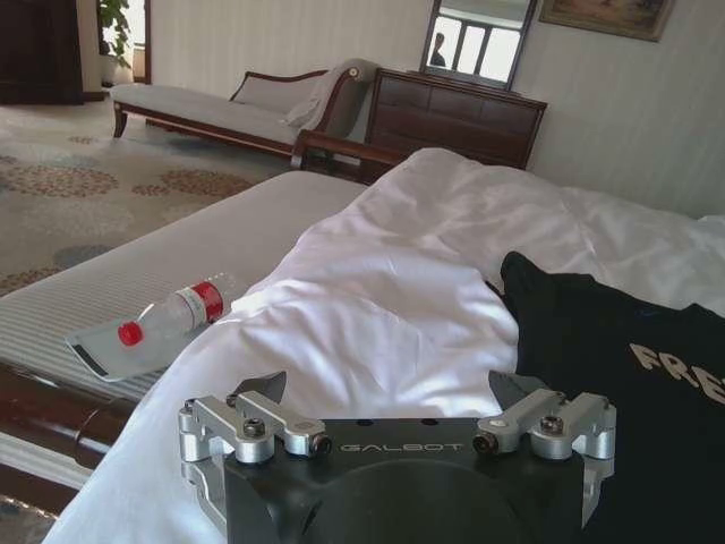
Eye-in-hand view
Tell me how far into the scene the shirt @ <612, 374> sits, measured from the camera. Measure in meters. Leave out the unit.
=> 0.47
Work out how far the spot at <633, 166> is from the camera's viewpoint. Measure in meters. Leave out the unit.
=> 3.33
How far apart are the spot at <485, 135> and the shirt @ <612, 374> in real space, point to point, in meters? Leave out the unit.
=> 2.83
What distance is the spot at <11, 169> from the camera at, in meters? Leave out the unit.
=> 2.48
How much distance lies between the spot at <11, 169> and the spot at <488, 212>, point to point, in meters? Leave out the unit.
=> 2.72
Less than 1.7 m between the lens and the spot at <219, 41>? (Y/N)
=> N
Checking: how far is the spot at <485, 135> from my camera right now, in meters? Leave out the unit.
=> 3.03
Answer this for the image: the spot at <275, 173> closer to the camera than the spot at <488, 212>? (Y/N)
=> N
